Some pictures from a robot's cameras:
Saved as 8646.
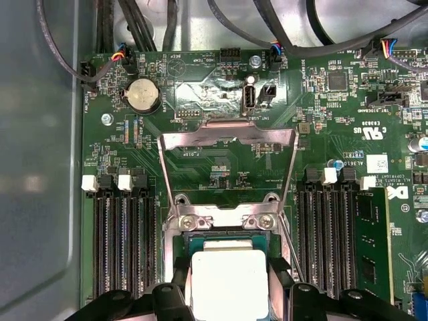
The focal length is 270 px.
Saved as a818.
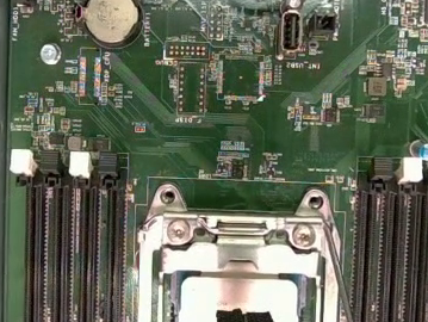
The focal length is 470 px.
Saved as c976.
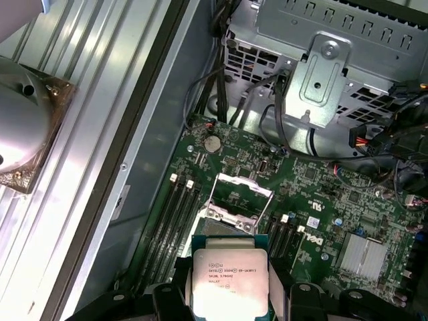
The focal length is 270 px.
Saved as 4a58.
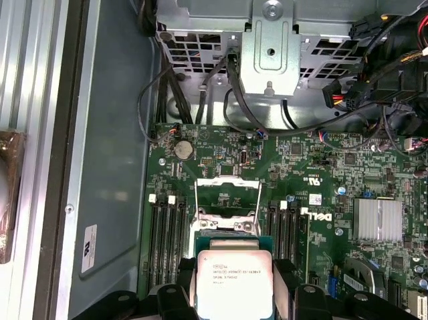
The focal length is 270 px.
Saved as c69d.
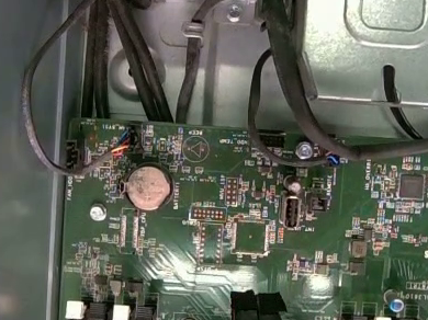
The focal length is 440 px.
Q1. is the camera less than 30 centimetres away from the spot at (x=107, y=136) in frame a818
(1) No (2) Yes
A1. (2)

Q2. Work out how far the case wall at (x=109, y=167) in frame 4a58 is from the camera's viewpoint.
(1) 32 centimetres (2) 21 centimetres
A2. (2)

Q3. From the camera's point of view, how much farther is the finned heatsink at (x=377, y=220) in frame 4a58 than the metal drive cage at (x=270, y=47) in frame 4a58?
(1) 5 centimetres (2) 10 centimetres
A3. (1)

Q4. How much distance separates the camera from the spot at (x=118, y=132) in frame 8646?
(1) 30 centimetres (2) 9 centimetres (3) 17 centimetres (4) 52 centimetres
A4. (3)

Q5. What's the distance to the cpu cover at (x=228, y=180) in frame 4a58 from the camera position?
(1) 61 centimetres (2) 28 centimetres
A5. (2)

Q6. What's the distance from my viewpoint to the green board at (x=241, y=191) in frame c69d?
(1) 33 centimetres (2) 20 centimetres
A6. (2)

